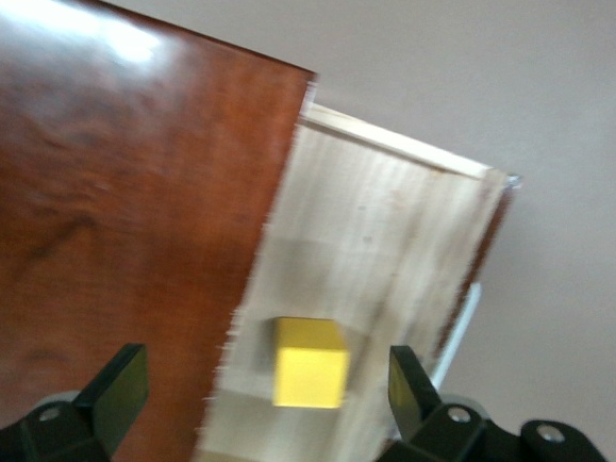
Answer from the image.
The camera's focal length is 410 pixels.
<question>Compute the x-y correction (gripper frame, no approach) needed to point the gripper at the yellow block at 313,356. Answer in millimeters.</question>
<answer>24 millimeters to the right, 54 millimeters down</answer>
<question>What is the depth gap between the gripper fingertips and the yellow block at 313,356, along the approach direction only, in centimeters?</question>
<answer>12.9 centimeters</answer>
